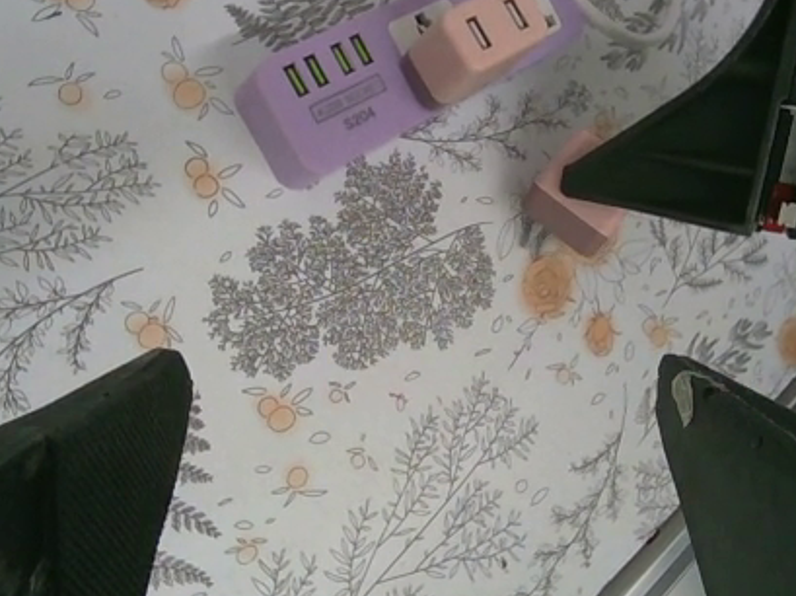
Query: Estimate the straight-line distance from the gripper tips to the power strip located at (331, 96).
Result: 171 millimetres.
